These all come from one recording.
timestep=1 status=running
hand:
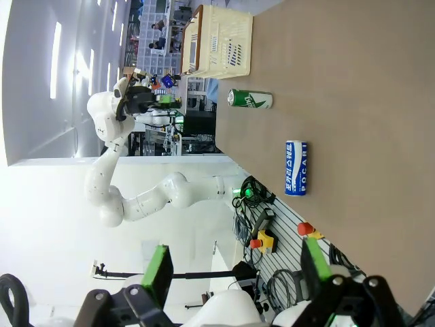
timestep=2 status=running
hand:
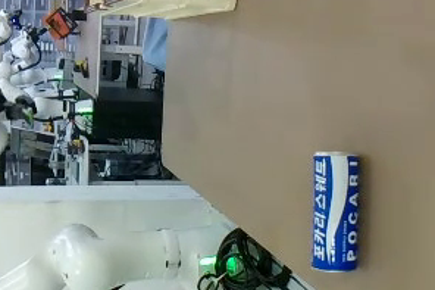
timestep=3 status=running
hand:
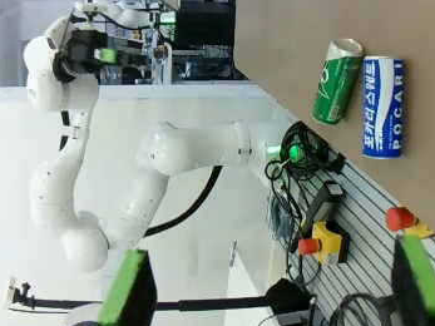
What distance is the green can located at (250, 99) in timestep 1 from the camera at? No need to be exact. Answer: The camera is separated from the green can located at (250, 99) in timestep 1 by 72 cm.
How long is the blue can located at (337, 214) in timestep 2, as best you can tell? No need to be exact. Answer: At full length, the blue can located at (337, 214) in timestep 2 measures close to 13 cm.
